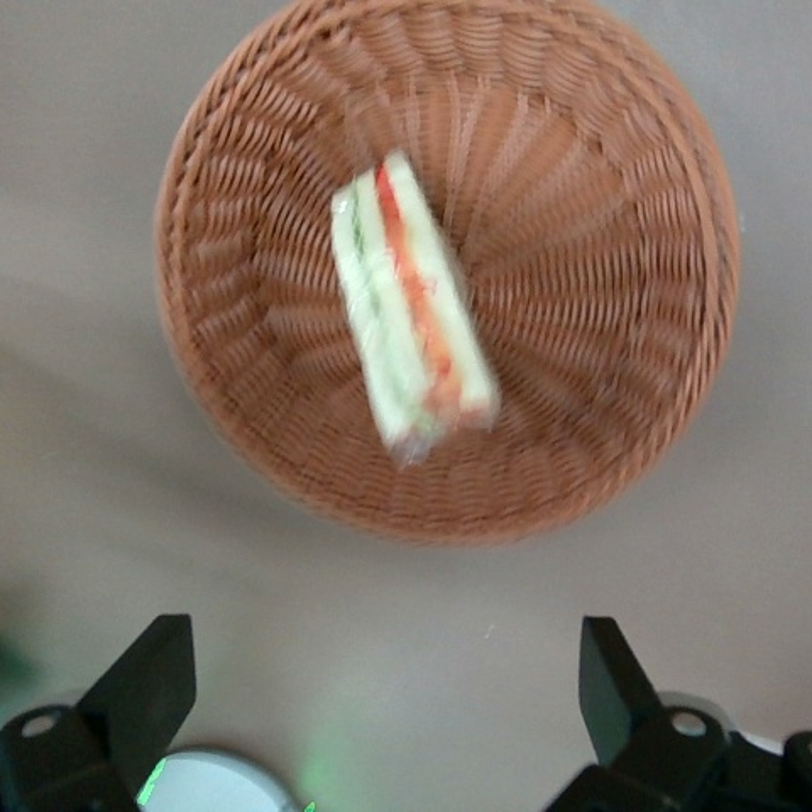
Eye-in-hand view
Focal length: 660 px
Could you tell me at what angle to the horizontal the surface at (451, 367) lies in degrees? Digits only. 48
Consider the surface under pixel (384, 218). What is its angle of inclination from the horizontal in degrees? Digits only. 53
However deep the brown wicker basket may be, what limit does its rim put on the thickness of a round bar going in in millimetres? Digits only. 276
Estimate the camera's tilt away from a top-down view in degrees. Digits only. 27
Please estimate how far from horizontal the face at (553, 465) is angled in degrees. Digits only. 55
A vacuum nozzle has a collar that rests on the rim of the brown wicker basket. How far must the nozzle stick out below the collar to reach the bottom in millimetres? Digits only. 47
